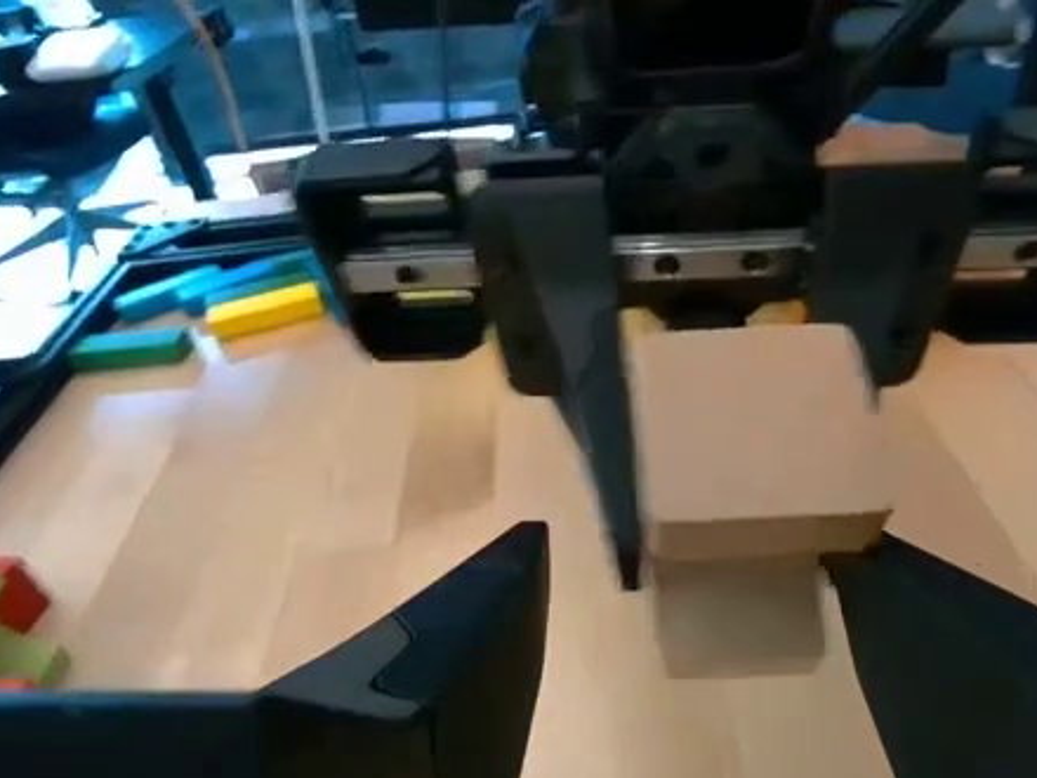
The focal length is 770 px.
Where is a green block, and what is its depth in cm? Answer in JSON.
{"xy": [130, 350], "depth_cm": 50.8}
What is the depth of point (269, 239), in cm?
63.0
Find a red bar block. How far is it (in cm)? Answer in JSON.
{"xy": [20, 604], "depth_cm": 33.3}
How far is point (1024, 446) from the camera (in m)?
0.39
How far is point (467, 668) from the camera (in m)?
0.07
